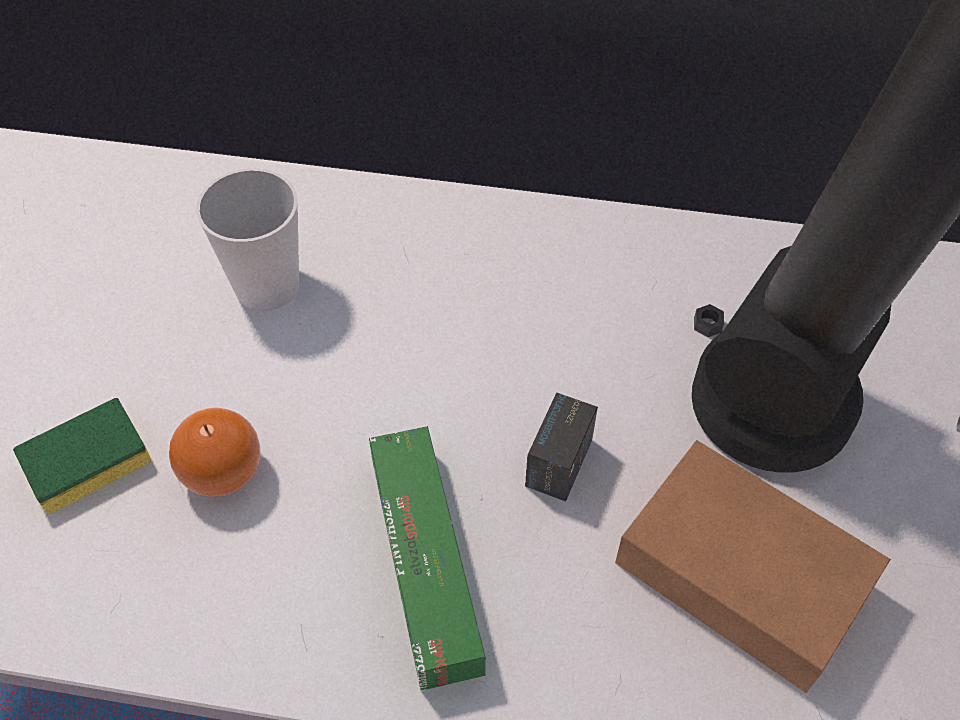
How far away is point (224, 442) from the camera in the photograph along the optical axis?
865 mm

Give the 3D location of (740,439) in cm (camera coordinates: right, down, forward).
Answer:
(21.9, 6.7, 90.6)

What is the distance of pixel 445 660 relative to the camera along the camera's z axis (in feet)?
2.58

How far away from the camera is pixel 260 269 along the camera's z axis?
37.98 inches

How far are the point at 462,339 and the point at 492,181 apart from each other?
1.602 ft

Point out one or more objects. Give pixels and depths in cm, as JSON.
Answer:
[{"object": "box", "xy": [427, 560], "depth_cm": 83.3}]

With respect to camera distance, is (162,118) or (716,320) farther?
(162,118)

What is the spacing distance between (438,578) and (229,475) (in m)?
0.19

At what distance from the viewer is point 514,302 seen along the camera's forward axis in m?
1.03

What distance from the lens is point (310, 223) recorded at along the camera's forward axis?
109.0 cm

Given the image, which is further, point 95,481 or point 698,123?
point 698,123

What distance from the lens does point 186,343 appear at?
3.289ft

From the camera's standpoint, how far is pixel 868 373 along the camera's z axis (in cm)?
98.5

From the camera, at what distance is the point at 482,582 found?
866 mm

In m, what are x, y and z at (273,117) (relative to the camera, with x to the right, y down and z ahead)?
(-0.270, -0.317, 1.411)

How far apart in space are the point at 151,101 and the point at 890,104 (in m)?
1.04

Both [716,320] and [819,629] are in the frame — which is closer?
[819,629]

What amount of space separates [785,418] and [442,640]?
325mm
